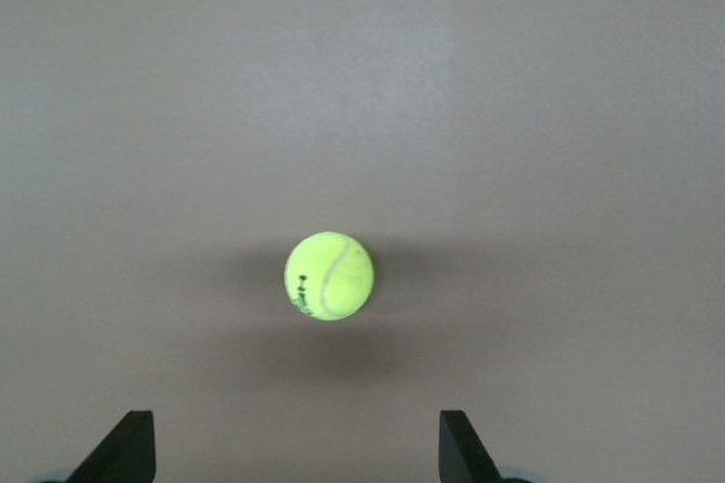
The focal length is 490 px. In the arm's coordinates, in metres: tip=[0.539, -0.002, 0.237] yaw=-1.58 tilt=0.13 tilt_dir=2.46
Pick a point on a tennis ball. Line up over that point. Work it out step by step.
Tennis ball: at (329, 275)
Where the gripper would land: (335, 276)
Gap right in the picture ≈ -0.004 m
Gap up in the picture ≈ 0.001 m
Picture right, in the arm's axes = (cos(yaw), sin(yaw)) = (cos(-1.58), sin(-1.58)) = (-0.009, -1.000)
Picture up, in the arm's axes = (-sin(yaw), cos(yaw)) = (1.000, -0.009)
Move = gap right · picture right + gap up · picture up = -0.004 · (-0.009, -1.000) + 0.001 · (1.000, -0.009) = (0.001, 0.004) m
Goal = tip + move = (0.539, -0.002) + (0.001, 0.004) = (0.540, 0.002) m
Distance to move = √(0.001² + 0.004²) = 0.004 m
Lined up before moving (within 0.02 m)? 0.004 < 0.02, so yes
